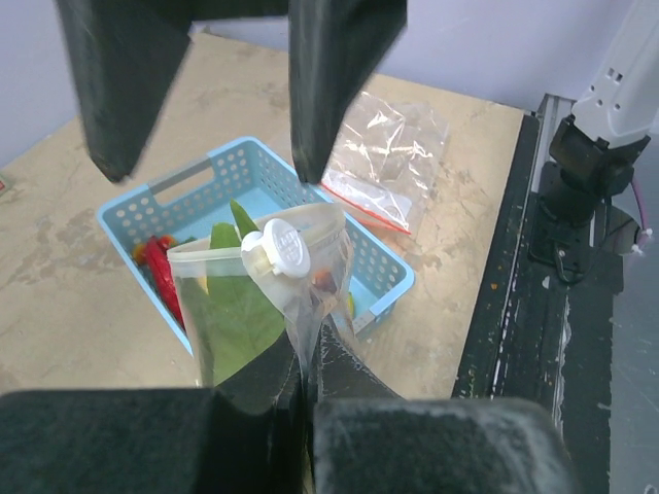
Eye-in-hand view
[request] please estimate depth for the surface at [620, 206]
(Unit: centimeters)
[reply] 56.3 cm
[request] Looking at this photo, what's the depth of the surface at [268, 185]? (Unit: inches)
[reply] 21.4 in
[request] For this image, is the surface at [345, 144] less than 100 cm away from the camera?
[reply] yes
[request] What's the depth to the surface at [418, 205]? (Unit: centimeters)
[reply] 55.3 cm
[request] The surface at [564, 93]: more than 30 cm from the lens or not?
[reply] yes
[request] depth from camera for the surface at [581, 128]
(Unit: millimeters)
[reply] 432 mm
